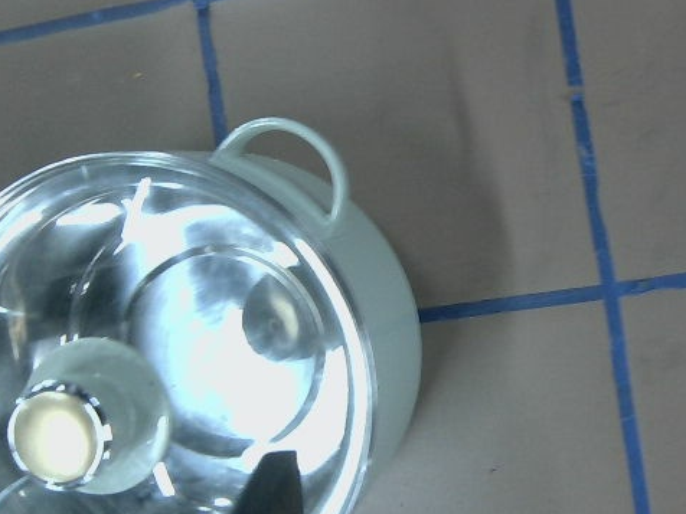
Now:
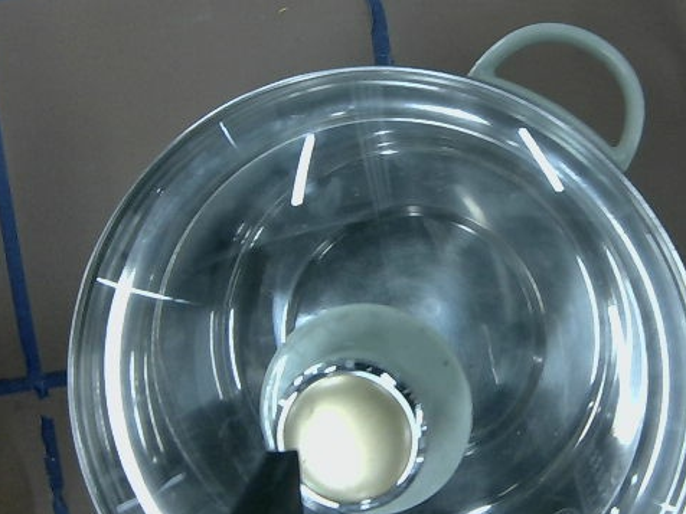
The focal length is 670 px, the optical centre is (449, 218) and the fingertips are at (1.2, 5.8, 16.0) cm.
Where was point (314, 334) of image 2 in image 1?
[58, 357]
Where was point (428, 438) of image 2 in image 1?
[120, 446]
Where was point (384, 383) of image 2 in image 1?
[86, 404]
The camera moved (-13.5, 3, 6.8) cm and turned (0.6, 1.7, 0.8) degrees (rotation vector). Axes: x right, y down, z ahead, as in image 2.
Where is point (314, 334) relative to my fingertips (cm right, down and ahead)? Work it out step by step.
Match in image 1: (58, 357)
Lens distortion: small
Without the rotation = (58, 357) rotated by (-0.6, -1.7, -0.8) degrees = (32, 373)
Parallax in x = 32 − 314 = -282 px
Pixels from centre = 32 − 449 = -417 px
Depth = (focal length × move right − pixels from centre × move ahead) / parallax = (670 × (-13.5) − (-417) × 6.8) / (-282) = (-9045 − (-2835.6)) / (-282) = -6209.4 / (-282) = 22.0 cm
Right of the camera = (x − centre x) × depth / focal length = (314 − 449) × 22.0 / 670 = -4.4 cm
Down from the camera = (y − centre y) × depth / focal length = (334 − 218) × 22.0 / 670 = 3.8 cm
Offset = (right, down, depth) − fingertips = (-4.4, 3.8, 22.0) − (1.2, 5.8, 16.0) = (-5.6, -2.0, 6.0) cm
Between the fingers? no
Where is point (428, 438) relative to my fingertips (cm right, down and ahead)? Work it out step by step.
Match in image 1: (120, 446)
Lens distortion: small
Without the rotation = (120, 446) rotated by (-0.6, -1.7, -0.8) degrees = (97, 462)
Parallax in x = 97 − 428 = -331 px
Pixels from centre = 97 − 449 = -352 px
Depth = (focal length × move right − pixels from centre × move ahead) / parallax = (670 × (-13.5) − (-352) × 6.8) / (-331) = (-9045 − (-2393.6)) / (-331) = -6651.4 / (-331) = 20.1 cm
Right of the camera = (x − centre x) × depth / focal length = (428 − 449) × 20.1 / 670 = -0.6 cm
Down from the camera = (y − centre y) × depth / focal length = (438 − 218) × 20.1 / 670 = 6.6 cm
Offset = (right, down, depth) − fingertips = (-0.6, 6.6, 20.1) − (1.2, 5.8, 16.0) = (-1.8, 0.8, 4.1) cm
Between the fingers? no
